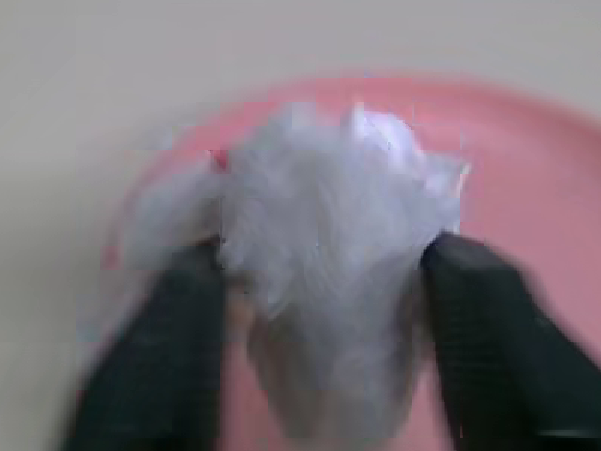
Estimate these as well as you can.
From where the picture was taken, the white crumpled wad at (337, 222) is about 8.6 centimeters away.
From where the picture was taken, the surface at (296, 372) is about 8.8 centimeters away.
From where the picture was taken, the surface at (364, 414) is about 8.9 centimeters away.
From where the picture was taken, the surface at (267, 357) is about 9.0 centimeters away.
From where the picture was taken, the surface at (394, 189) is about 9.2 centimeters away.
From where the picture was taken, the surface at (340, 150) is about 9.1 centimeters away.
